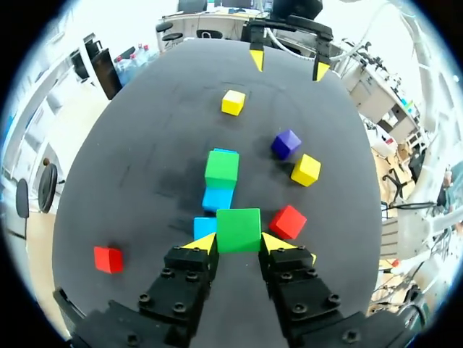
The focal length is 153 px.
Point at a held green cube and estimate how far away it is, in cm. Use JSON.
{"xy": [239, 229], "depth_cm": 9.9}
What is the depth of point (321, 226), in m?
0.195
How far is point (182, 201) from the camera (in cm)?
18.9
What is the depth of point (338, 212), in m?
0.206
